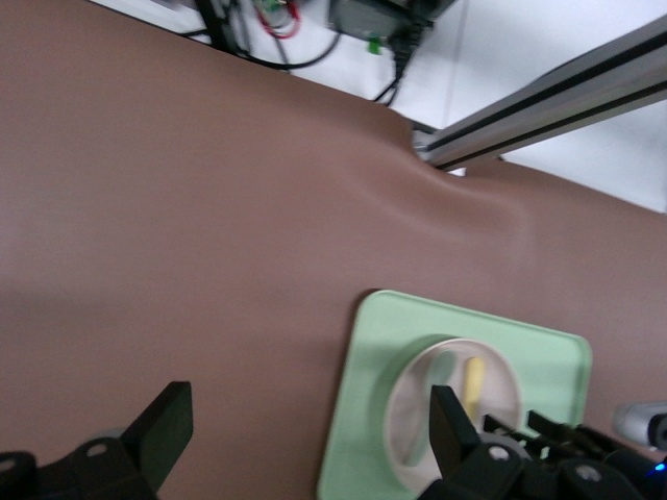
Do you know how far the fingertips are from the pale green rectangular tray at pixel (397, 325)? Answer: 337 millimeters.
